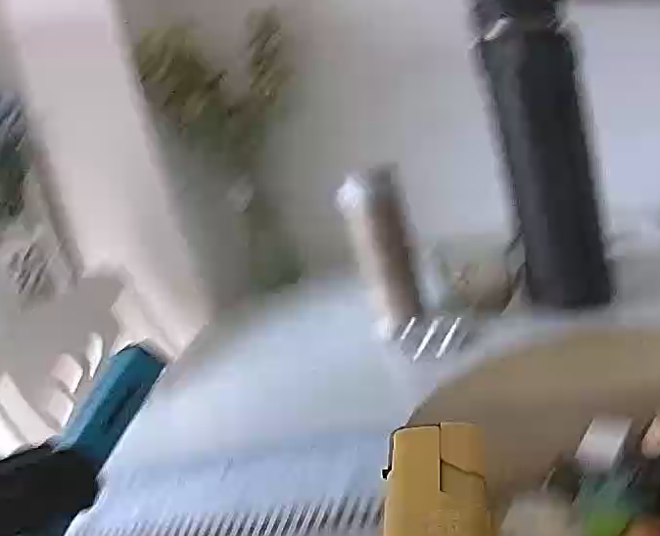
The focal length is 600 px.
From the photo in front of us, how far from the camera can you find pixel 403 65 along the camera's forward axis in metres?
1.024

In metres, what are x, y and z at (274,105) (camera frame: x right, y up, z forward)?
(-0.106, 0.303, 1.081)

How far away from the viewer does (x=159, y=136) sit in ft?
3.321

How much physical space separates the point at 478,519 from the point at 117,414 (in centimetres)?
10.7

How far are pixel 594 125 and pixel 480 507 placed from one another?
3.388 ft

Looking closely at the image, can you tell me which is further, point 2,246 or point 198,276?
point 2,246

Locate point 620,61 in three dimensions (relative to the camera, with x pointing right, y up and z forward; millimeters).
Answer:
(483, 401, 948)

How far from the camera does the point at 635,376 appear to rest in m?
0.395

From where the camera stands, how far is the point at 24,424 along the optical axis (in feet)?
2.513

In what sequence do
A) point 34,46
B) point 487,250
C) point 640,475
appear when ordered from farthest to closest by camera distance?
point 34,46
point 487,250
point 640,475

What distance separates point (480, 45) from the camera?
61.6 centimetres

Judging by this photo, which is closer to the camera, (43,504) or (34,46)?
(43,504)

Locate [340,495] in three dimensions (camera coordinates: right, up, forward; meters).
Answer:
(0.006, -0.171, 0.434)

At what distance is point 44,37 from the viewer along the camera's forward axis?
98.0 cm

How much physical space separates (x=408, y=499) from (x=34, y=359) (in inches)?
33.25

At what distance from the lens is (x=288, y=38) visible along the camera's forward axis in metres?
1.047

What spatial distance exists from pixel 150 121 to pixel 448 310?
60.9 cm

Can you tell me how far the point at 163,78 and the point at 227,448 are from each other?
27.31 inches

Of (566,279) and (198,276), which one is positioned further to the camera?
(198,276)

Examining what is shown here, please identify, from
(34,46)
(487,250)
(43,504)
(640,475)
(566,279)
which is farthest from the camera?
(34,46)

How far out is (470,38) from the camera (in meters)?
0.987

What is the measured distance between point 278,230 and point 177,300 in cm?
22.6

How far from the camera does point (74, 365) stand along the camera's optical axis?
34.62 inches
